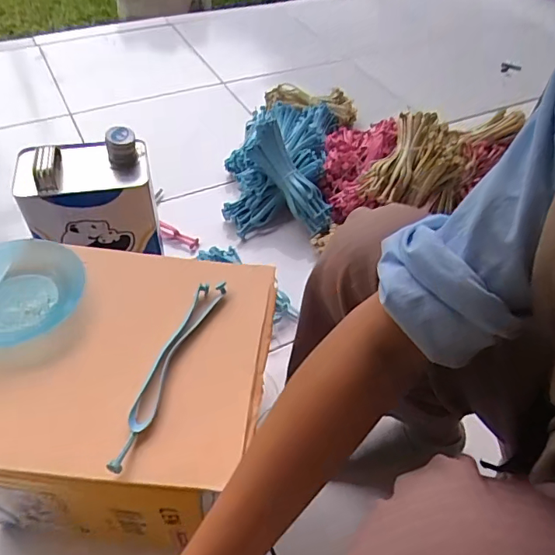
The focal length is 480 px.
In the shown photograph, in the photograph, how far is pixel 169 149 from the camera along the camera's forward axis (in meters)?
1.40

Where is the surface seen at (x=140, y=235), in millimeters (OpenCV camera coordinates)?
(-192, -59, 675)

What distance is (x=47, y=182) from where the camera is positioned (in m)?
0.59

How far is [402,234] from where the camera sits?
30.5 cm

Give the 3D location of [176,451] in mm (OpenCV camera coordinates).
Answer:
(-82, 141, 391)

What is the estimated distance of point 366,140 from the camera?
0.96 m

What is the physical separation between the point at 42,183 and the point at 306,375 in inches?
18.15

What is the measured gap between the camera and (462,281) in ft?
0.83

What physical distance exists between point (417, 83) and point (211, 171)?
0.86 m

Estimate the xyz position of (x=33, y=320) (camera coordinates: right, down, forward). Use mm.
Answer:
(-234, 41, 463)

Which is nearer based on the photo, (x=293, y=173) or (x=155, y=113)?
(x=293, y=173)

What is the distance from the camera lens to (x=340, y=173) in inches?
35.13

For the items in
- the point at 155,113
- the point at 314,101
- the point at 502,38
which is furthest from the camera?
the point at 502,38

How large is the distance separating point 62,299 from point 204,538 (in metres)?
0.29

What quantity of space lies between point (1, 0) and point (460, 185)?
2178 millimetres

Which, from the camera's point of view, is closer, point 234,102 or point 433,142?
point 433,142

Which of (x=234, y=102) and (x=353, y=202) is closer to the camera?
(x=353, y=202)

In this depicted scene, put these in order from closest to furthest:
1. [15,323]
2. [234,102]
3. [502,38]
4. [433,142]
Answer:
[15,323] < [433,142] < [234,102] < [502,38]

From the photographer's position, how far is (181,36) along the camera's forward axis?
1.40 meters

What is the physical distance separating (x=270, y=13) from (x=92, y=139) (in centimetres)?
82.7

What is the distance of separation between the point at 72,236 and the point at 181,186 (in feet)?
3.20

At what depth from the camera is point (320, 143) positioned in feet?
3.05

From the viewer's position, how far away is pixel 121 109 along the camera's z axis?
1141 mm
